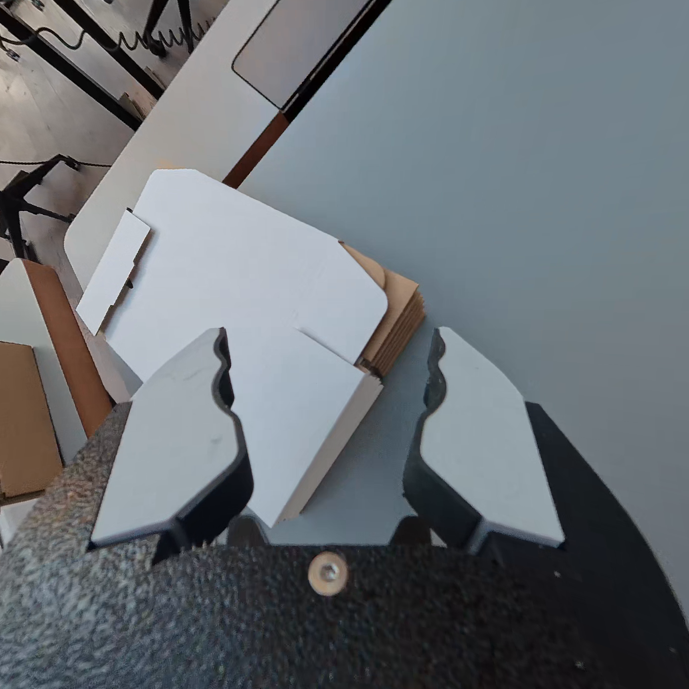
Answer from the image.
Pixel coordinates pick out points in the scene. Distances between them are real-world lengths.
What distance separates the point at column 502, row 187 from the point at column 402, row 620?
The distance from the point at column 502, row 187 to the point at column 402, row 620 is 0.218 m.

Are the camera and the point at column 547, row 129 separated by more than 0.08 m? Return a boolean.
true

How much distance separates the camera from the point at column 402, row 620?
Seen from the camera, the point at column 402, row 620 lies at a depth of 0.043 m.

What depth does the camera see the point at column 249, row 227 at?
The point at column 249, row 227 has a depth from the camera of 0.210 m.

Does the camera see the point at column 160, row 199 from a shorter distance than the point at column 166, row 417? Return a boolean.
false

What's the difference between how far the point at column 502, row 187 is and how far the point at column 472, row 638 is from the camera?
Compared with the point at column 472, row 638, the point at column 502, row 187 is farther from the lens by 0.154 m.

